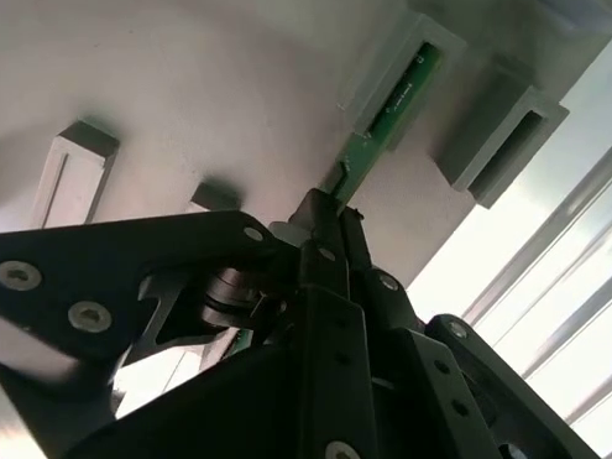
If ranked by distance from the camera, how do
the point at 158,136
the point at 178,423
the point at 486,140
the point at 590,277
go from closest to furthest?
the point at 178,423
the point at 486,140
the point at 158,136
the point at 590,277

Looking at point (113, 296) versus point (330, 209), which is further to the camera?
point (330, 209)

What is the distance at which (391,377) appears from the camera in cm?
10.0

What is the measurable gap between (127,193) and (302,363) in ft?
0.390

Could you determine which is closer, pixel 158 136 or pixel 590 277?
pixel 158 136

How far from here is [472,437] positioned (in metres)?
0.079

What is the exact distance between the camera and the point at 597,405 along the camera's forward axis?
0.231 metres

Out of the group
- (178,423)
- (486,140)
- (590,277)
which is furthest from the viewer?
(590,277)

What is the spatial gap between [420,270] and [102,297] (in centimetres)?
13.6

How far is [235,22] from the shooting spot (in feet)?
0.486

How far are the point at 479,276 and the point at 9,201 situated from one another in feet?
0.599

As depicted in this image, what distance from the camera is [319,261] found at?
4.65 inches

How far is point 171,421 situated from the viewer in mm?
67

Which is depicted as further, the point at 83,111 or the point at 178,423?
the point at 83,111

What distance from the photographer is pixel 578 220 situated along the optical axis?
0.185m

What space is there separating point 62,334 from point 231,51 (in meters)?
0.109

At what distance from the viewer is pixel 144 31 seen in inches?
5.88

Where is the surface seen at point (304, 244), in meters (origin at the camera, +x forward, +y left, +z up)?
(0.125, 0.000, -0.004)

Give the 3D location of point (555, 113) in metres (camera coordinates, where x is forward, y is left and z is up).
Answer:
(0.137, -0.069, 0.032)

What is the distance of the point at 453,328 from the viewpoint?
0.405ft

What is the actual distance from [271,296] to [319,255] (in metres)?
0.016

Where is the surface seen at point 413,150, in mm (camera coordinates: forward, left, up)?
(166, -36, 26)

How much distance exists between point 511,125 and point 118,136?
0.407 ft
